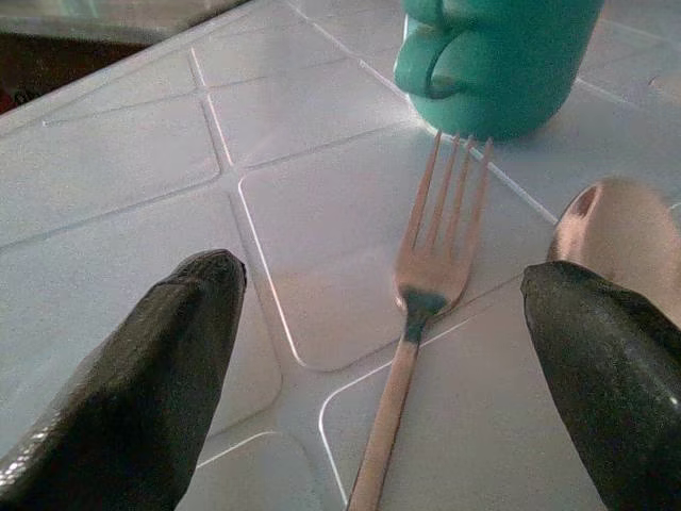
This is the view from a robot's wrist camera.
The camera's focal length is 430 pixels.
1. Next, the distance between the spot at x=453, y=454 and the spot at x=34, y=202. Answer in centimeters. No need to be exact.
18
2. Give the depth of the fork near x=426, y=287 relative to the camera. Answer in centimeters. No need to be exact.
13
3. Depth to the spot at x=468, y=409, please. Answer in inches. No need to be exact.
4
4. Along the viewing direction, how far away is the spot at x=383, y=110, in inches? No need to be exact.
9
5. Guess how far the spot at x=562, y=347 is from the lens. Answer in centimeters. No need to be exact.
8
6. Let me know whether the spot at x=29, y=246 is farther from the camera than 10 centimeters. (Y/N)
Y
